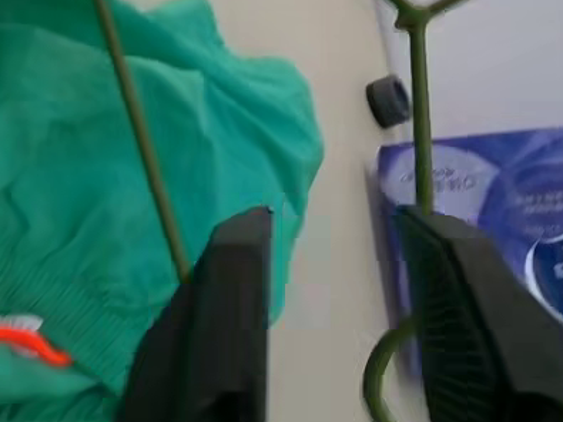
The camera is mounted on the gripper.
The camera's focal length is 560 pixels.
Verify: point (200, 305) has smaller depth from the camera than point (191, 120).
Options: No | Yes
Yes
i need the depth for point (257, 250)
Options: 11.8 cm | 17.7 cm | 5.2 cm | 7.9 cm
7.9 cm
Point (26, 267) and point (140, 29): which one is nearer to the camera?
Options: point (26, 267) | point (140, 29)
point (26, 267)
